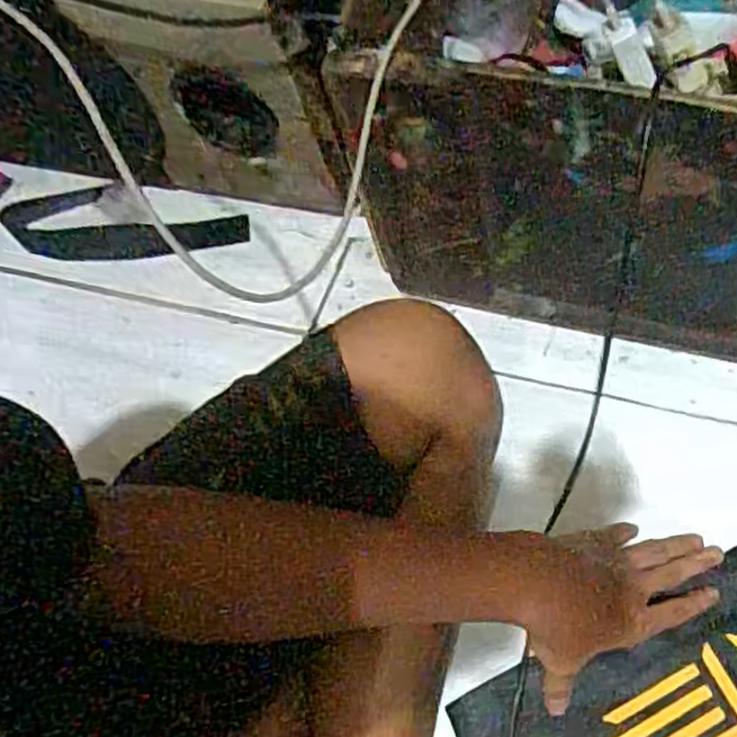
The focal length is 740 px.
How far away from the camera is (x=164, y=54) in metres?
0.626

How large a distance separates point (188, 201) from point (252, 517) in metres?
0.455

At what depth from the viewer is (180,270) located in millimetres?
765

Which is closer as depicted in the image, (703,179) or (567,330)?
(703,179)

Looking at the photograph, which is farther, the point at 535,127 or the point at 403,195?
the point at 403,195

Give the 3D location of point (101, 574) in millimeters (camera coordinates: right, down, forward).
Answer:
(-127, 105, 408)

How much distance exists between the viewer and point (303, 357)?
19.55 inches

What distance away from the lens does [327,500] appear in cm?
43.6

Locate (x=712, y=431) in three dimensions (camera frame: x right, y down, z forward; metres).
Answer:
(0.278, 0.051, 0.551)

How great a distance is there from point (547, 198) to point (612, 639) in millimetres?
309

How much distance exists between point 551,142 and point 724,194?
122mm

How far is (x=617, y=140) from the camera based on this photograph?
46.3cm

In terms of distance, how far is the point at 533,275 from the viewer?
605 mm

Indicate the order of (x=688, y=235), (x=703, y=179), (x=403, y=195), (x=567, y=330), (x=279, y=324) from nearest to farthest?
(x=703, y=179) < (x=688, y=235) < (x=403, y=195) < (x=567, y=330) < (x=279, y=324)

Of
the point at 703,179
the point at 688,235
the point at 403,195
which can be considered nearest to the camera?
the point at 703,179

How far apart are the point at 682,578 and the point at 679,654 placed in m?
0.053

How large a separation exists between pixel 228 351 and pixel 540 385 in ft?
0.916

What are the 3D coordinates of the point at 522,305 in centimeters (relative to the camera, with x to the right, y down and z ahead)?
(13.9, -5.4, 63.8)

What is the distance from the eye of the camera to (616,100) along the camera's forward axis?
1.427 feet

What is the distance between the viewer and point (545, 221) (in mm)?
552

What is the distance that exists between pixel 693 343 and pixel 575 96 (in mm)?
250

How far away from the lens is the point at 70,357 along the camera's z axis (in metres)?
0.745
